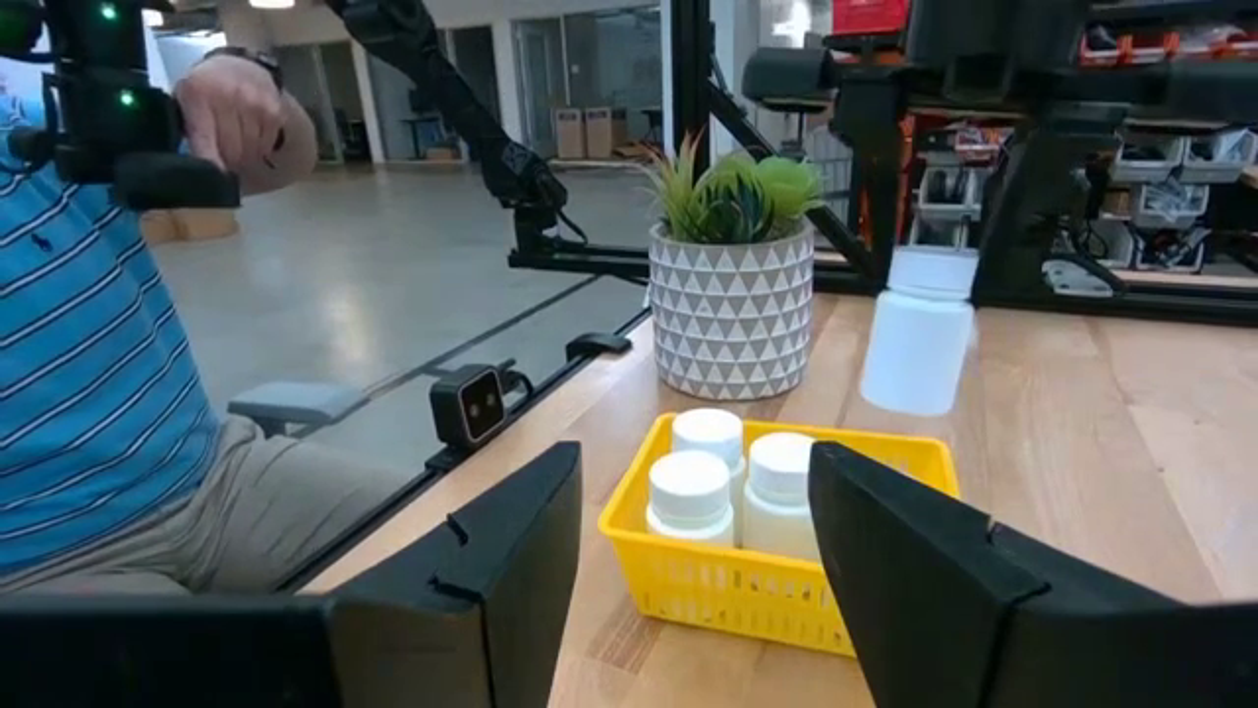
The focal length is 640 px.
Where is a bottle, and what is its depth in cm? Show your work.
Pixel: (688, 510)
Edges: (690, 451), (690, 539)
Apparent size = 539 − 451 = 88 px
Physical size ≈ 4.1 cm
Distance = focal length × physical size / apparent size = 640 × 4.1 / 88 = 29.8 cm
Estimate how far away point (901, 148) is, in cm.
26.2
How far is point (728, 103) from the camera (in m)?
0.706
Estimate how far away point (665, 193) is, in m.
0.487
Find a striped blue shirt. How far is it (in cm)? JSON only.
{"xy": [107, 419], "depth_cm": 46.2}
